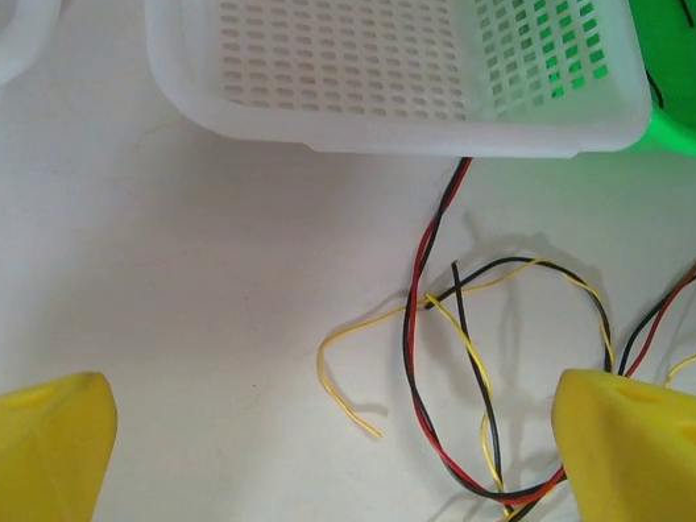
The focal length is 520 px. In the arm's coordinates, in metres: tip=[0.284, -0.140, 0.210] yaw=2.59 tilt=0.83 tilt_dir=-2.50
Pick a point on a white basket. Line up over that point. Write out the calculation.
White basket: at (451, 21)
Going straight down, the gripper lands at: (194, 380)
Offset right in the image ~ 0.167 m
Offset up in the image ~ 0.247 m
Image right, in the arm's axes = (cos(yaw), sin(yaw)) = (cos(2.59), sin(2.59)) = (-0.852, 0.524)
Image up, in the arm's axes = (-sin(yaw), cos(yaw)) = (-0.524, -0.852)
Move = offset right * image right + offset up * image up = 0.167 * (-0.852, 0.524) + 0.247 * (-0.524, -0.852) = (-0.272, -0.123) m
Target = tip + move = (0.284, -0.140) + (-0.272, -0.123) = (0.012, -0.263) m
Length of the move = sqrt((-0.272)**2 + (-0.123)**2) = 0.299 m
Lined up before moving (within 0.02 m)? 0.299 >= 0.02, so no
